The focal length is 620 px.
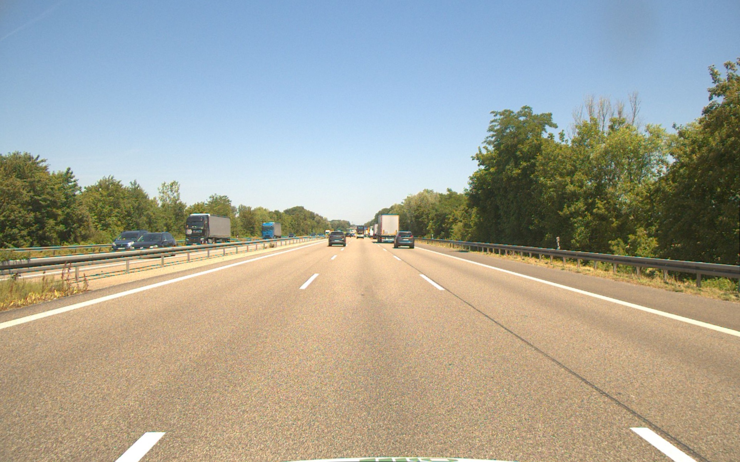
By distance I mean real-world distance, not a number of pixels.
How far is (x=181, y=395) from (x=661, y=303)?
11.6 metres

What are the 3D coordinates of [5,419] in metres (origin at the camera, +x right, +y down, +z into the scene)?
(-2.96, 1.46, 4.97)

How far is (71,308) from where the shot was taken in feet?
38.7

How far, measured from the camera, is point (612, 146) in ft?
127

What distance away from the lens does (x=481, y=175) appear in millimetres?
60384

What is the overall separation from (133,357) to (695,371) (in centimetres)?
648

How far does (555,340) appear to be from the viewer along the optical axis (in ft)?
29.0

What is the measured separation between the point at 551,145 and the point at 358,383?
43861 millimetres

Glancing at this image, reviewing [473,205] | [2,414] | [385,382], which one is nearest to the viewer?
[2,414]

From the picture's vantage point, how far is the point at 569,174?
40489mm

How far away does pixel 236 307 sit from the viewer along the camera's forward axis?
1233 centimetres

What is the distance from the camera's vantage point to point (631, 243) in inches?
1470

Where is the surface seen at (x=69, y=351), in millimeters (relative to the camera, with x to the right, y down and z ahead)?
(-3813, 1476, 7735)

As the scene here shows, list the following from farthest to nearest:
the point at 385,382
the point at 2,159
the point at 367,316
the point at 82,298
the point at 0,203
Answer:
the point at 2,159 → the point at 0,203 → the point at 82,298 → the point at 367,316 → the point at 385,382

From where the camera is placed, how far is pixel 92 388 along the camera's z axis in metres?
5.97

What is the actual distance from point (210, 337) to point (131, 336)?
44.0 inches

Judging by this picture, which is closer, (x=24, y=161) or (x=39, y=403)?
(x=39, y=403)

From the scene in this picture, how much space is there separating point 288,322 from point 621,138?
3186 centimetres

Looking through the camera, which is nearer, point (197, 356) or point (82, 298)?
point (197, 356)

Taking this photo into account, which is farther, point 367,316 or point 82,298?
point 82,298

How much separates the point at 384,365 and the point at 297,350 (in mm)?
1437

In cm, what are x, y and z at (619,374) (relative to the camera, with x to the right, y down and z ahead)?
(268, 154, 684)

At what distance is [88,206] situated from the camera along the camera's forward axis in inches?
3081
